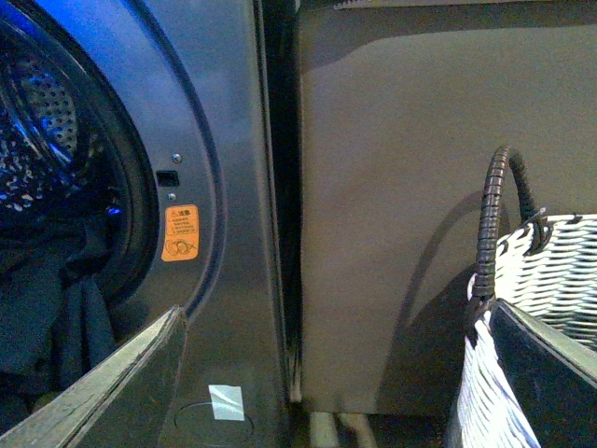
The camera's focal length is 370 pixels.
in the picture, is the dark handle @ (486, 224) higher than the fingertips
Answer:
Yes
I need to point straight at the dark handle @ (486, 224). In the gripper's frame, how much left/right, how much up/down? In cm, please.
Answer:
10.5 cm right, 4.0 cm down
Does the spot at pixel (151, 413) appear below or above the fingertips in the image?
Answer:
Below
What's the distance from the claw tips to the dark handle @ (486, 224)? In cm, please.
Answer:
About 16.3 cm
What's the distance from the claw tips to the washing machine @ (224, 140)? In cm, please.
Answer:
About 23.1 cm
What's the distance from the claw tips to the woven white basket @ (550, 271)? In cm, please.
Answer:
About 34.7 cm
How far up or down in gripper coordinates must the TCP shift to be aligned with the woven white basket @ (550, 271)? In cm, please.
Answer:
14.4 cm down
